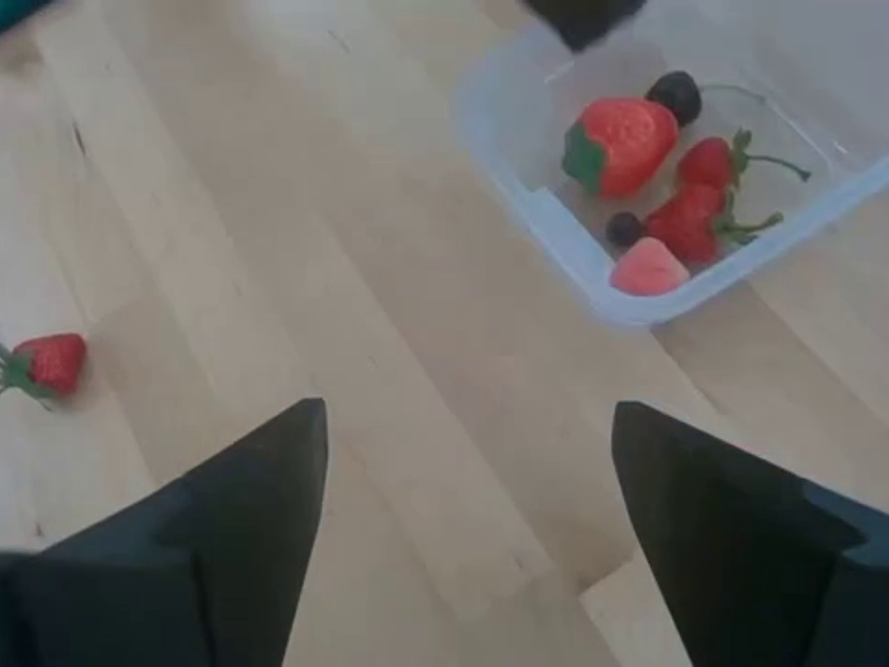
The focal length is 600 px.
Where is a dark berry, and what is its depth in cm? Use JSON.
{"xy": [675, 93], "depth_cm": 28.4}
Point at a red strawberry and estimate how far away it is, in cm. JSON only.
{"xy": [41, 367], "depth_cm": 30.6}
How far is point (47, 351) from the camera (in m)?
0.309
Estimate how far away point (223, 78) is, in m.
0.366
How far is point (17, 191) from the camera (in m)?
0.372
